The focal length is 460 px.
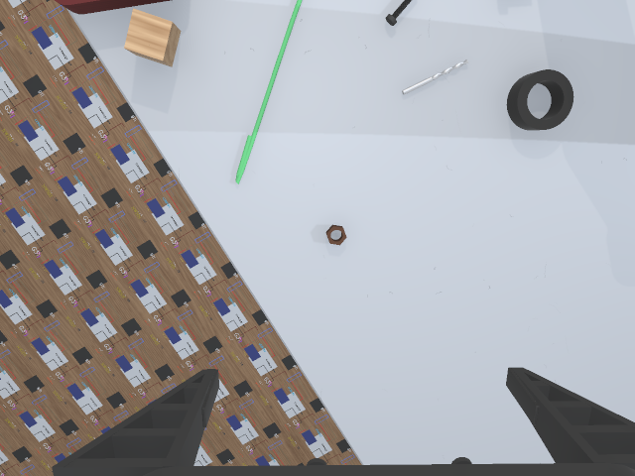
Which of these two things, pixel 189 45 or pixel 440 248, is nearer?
pixel 189 45

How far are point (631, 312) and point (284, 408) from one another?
1161mm

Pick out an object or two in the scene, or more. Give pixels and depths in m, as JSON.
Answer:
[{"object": "block", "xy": [152, 38], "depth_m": 0.348}, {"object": "nut", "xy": [338, 240], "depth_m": 0.413}, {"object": "bolt", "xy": [399, 10], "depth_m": 0.377}]

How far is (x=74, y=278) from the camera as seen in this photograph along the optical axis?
1.31 metres

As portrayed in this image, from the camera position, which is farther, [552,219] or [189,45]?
[552,219]

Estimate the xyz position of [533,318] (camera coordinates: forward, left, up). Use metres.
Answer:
(0.449, -0.210, -0.079)

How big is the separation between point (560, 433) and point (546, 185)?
0.34 metres

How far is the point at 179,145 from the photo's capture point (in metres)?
0.39

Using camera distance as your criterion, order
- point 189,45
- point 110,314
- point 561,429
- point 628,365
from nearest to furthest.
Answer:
1. point 561,429
2. point 189,45
3. point 628,365
4. point 110,314

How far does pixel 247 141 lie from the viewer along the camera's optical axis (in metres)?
0.39

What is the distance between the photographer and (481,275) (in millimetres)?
436

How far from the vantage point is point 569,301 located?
448 millimetres

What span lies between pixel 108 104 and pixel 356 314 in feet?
3.53

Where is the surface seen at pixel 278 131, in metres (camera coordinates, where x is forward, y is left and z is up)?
(0.397, 0.034, 0.092)

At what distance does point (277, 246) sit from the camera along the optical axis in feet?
1.37

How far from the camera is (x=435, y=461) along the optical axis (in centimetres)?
47.3

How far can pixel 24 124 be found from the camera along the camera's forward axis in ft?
4.01

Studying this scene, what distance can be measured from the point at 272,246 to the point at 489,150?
0.21 m
